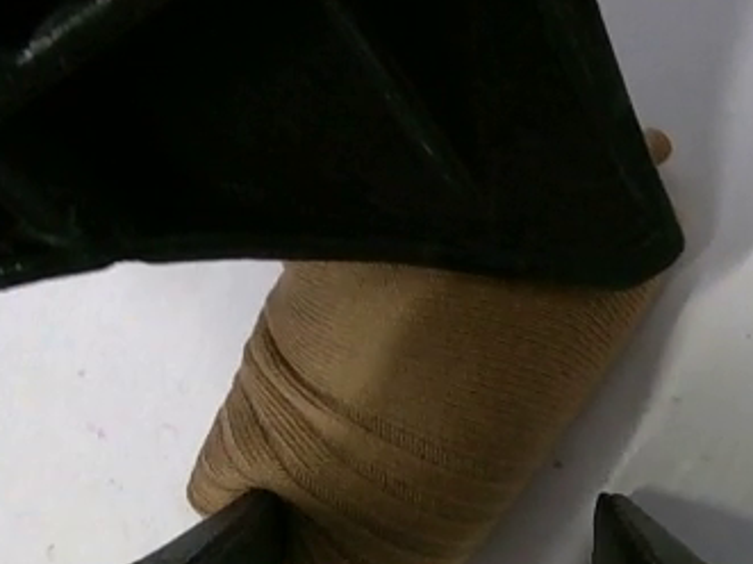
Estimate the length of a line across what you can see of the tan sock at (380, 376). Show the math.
Actual size ≈ 5.1 cm
Endpoints: (269, 300), (528, 478)
Size in pixels = √((528 − 269)² + (478 − 300)²) = 314 px
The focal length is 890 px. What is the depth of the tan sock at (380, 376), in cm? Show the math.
Distance = focal length × actual size ÷ size in pixels = 890 × 5.1 ÷ 314 = 14.5 cm
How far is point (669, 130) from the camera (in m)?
0.158
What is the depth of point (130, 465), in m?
0.231
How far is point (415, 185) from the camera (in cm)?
11.0
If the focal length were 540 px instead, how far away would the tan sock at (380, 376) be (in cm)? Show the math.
Distance = focal length × actual size ÷ size in pixels = 540 × 5.1 ÷ 314 = 8.8 cm
